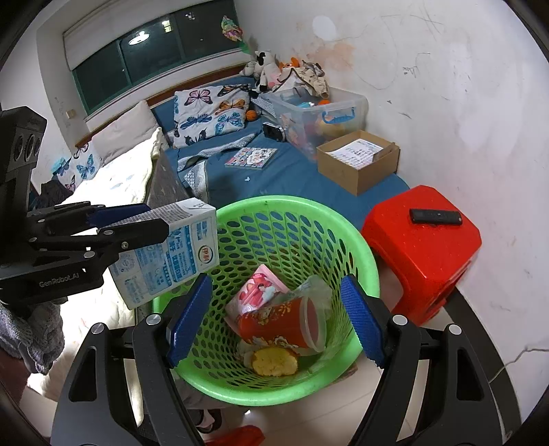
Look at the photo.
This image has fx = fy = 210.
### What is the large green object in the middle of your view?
A plastic basket

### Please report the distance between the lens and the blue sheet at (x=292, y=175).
816 mm.

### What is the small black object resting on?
The red stool

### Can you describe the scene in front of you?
A black gripper on the left is holding a white and blue package over a green basket that has several packaged items in it. Behind the basket is a blue-covered surface with a patterned cushion, a clear storage tub and a cardboard box, beneath a window in the corner. A red stool stands on the right, by a scuffed white wall.

